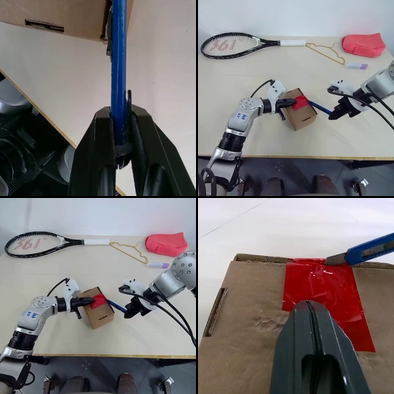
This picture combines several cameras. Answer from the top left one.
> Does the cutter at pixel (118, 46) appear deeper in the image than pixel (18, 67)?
no
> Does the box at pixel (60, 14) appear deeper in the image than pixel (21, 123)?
no
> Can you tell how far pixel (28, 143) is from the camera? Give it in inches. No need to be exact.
I'd estimate 13 in.
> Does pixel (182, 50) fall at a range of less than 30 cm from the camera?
yes
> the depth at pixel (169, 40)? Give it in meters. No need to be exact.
0.15 m.
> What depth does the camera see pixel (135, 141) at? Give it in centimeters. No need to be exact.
I'd estimate 7 cm.
